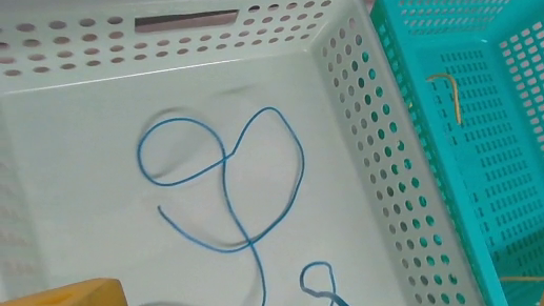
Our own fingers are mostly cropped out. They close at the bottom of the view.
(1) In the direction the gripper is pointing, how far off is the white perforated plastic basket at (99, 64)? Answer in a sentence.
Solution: The white perforated plastic basket at (99, 64) lies ahead of the gripper tips, along the gripper axis, by 203 mm.
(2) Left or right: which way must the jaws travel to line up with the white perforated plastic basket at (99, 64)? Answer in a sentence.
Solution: For alignment with the white perforated plastic basket at (99, 64), the direction of travel is left.
